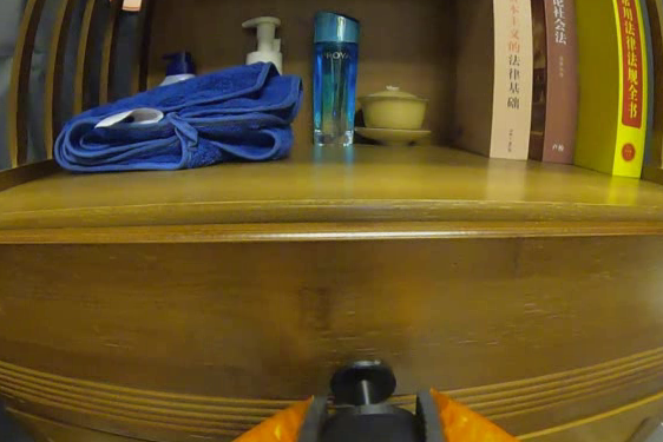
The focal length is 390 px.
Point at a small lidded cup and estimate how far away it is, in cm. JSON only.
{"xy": [393, 107], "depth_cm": 40.8}
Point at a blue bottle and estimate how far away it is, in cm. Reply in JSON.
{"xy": [334, 77], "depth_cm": 41.0}
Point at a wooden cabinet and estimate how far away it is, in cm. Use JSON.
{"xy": [332, 307], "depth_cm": 15.4}
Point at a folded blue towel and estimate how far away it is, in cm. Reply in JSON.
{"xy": [179, 123], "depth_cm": 22.3}
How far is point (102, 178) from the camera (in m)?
0.219
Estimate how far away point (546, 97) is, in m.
0.332
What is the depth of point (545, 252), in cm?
15.9
